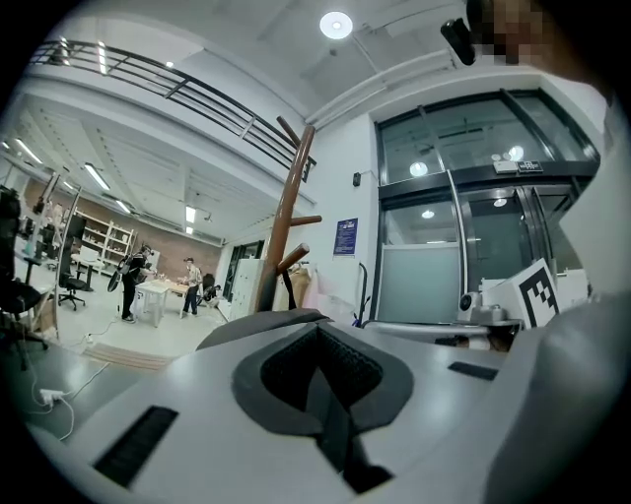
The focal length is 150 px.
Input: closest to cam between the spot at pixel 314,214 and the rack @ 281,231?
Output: the rack @ 281,231
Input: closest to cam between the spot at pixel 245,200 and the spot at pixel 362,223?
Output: the spot at pixel 362,223
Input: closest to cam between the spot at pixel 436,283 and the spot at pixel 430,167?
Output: the spot at pixel 436,283
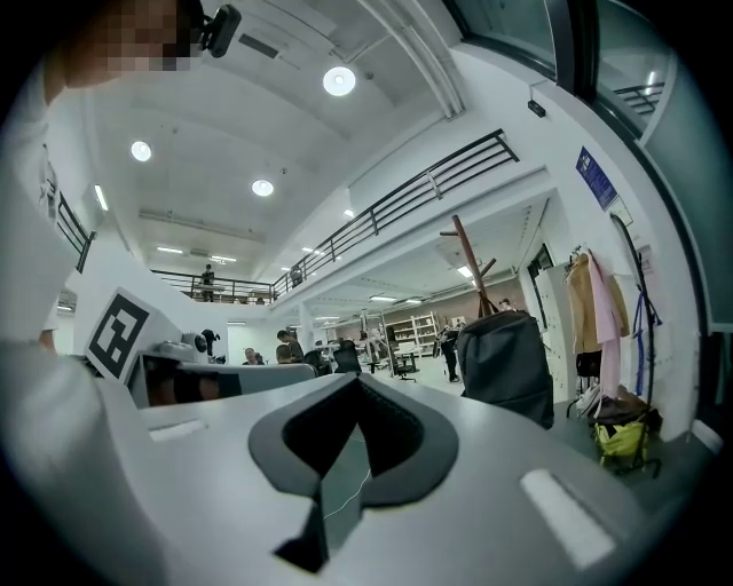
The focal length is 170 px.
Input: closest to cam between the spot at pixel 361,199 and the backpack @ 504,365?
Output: the backpack @ 504,365
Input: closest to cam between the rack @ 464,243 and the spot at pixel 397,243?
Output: the rack @ 464,243
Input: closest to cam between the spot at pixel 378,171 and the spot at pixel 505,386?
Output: the spot at pixel 505,386
